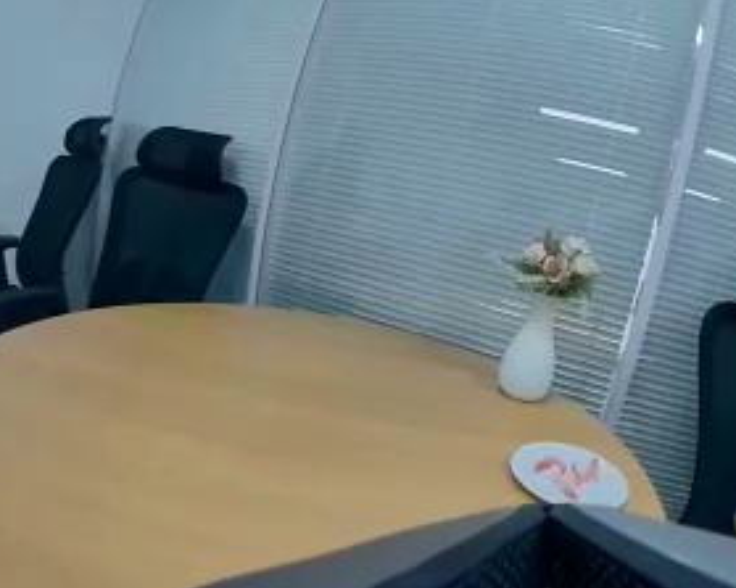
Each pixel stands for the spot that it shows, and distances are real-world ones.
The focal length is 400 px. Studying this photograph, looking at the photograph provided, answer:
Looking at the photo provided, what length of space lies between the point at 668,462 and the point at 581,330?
410 mm

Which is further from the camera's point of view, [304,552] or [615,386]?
[615,386]

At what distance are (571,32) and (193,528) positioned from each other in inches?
44.12

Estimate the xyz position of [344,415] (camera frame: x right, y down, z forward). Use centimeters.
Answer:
(-3.7, 16.3, 55.1)

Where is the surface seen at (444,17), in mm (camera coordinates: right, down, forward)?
(150, -737, 938)

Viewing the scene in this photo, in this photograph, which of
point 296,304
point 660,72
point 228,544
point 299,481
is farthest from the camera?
point 296,304

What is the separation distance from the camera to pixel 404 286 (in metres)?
1.058

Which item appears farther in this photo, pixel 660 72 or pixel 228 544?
pixel 660 72

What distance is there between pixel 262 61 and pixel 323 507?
1319 mm

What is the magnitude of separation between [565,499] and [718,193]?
0.762 meters

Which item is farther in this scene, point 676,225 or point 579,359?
point 579,359

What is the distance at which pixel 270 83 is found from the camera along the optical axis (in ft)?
4.045

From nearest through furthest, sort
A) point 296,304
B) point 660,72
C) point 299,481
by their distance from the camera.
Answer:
point 299,481 → point 660,72 → point 296,304

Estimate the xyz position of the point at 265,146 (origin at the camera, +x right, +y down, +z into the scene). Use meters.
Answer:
(-0.330, -0.443, 1.252)

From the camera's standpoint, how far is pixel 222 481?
38.4cm

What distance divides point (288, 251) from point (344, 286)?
21.8 cm

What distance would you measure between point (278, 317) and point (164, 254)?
1.774 ft

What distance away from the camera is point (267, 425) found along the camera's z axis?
1.637 feet

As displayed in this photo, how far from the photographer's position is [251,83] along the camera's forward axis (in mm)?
1274

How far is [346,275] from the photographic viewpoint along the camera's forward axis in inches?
45.22

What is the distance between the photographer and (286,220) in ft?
4.083

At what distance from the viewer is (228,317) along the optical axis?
892 mm

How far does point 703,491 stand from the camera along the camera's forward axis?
1.619ft
